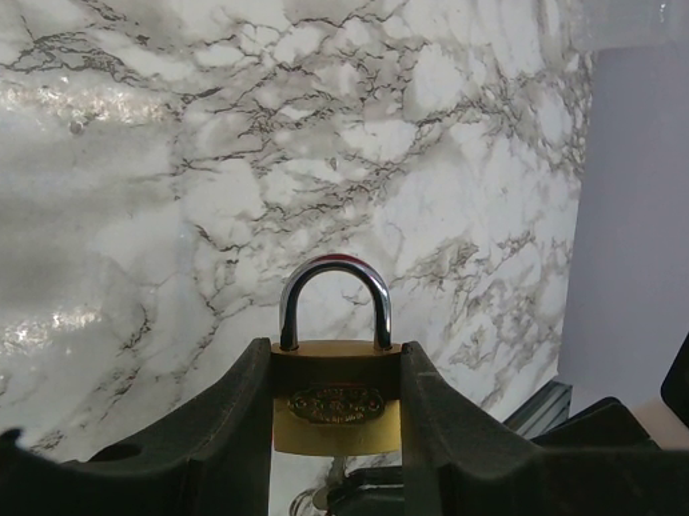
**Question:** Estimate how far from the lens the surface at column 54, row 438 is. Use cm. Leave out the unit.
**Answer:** 19.1

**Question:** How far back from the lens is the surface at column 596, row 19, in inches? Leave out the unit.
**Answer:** 21.3

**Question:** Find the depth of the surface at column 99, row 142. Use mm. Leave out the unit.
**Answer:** 191

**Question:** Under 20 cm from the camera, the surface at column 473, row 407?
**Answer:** yep

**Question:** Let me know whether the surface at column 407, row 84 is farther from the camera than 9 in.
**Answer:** yep

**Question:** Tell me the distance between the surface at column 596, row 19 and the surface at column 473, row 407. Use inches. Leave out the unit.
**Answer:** 22.6

